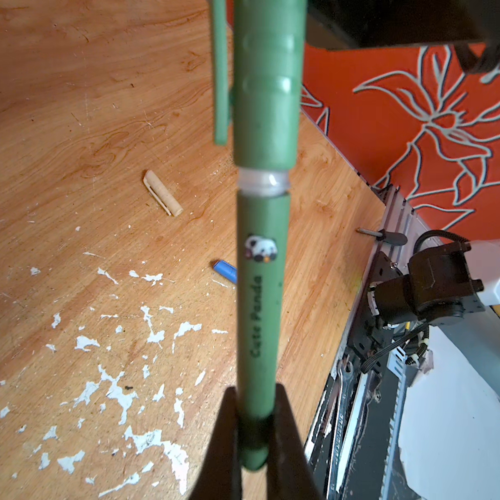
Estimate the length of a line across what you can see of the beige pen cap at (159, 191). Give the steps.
Actual span ≈ 5.7 cm
Opposite edges: (145, 174), (177, 214)
Span in pixels = √((177 − 145)² + (214 − 174)²) = 51 px
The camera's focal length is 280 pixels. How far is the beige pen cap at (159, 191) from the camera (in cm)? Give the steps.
Depth = focal length × actual span ÷ span in pixels = 280 × 5.7 ÷ 51 = 31.3 cm
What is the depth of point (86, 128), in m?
0.317
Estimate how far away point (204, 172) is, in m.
0.379
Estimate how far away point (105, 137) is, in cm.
32.5
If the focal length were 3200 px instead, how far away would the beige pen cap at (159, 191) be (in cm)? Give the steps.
Depth = focal length × actual span ÷ span in pixels = 3200 × 5.7 ÷ 51 = 357.6 cm
